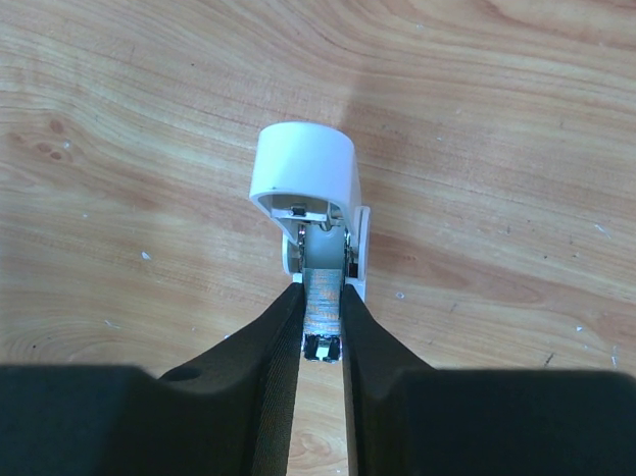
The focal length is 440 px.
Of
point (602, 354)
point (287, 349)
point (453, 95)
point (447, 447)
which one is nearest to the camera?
point (447, 447)

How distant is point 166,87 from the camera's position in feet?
0.516

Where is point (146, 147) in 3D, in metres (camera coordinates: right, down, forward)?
(-0.064, -0.034, 0.166)

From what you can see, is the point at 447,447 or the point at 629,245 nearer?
the point at 447,447

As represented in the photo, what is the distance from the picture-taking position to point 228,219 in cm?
17.1

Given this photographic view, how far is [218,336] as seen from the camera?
0.191m

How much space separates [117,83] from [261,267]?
0.279 feet

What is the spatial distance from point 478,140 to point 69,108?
5.84 inches

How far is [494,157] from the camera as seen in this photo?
5.78 inches

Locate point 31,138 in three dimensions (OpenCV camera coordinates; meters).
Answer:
(-0.110, -0.039, 0.173)

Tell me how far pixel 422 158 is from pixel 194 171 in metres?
0.084

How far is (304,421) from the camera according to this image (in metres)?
0.198

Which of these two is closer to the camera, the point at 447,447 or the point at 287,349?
the point at 447,447

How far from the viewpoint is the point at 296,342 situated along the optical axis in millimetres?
118

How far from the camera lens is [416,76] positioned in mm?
143

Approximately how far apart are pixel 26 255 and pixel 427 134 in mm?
173

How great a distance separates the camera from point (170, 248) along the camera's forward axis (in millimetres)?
179

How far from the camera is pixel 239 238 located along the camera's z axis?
0.567 feet

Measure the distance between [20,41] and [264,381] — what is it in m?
0.162

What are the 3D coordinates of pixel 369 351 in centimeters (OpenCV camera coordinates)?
(1.0, 2.3, 8.8)

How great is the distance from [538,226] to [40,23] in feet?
0.623

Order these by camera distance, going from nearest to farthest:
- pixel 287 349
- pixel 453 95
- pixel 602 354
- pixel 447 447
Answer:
pixel 447 447, pixel 287 349, pixel 453 95, pixel 602 354
